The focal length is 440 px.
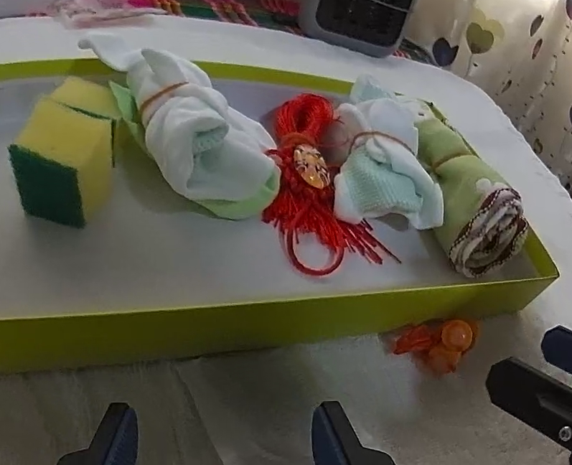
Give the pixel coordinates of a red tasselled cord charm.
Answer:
(306, 185)

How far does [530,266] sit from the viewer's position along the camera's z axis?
219 mm

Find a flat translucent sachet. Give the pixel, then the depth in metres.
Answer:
[260,451], 0.129 metres

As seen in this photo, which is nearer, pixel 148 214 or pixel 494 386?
pixel 494 386

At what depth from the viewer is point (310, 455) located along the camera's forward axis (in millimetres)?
133

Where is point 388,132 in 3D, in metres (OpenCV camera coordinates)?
(0.050, -0.049, 0.206)

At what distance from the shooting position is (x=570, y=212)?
36.0 cm

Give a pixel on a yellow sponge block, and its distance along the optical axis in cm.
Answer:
[64, 156], 13.4 cm

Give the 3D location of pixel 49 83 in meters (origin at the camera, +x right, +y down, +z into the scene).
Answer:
(-0.113, -0.079, 0.189)

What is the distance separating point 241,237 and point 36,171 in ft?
0.281

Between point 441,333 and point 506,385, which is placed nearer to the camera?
point 506,385

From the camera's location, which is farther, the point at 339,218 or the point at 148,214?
the point at 339,218

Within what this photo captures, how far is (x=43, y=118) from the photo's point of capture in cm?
13.7

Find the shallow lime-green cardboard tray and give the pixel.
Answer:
[224, 325]

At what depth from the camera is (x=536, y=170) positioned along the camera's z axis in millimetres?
391

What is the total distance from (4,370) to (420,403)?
153 mm

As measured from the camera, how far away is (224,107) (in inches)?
6.34

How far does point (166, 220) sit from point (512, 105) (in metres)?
0.858

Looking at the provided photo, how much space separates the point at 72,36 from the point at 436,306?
0.988ft

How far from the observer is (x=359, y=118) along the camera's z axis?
0.207 m

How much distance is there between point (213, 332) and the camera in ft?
0.425
